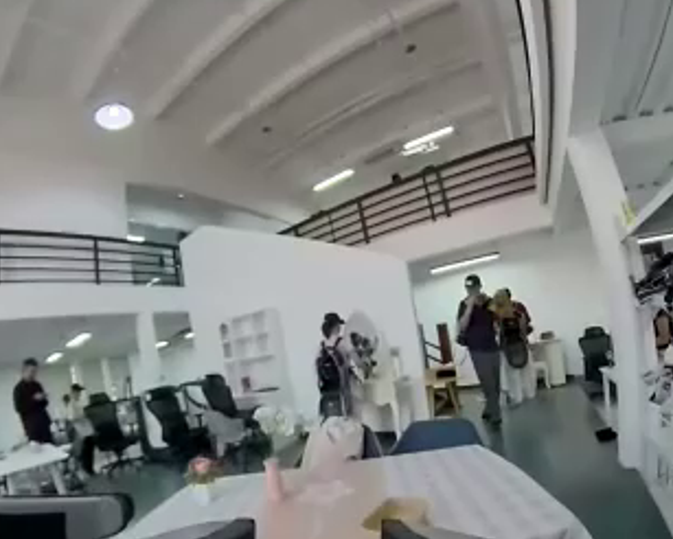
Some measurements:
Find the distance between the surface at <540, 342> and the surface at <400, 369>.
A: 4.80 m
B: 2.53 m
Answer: B: 2.53 m
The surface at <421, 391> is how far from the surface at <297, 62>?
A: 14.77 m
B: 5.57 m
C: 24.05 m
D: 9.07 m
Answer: B: 5.57 m
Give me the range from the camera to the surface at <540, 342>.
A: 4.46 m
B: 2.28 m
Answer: A: 4.46 m
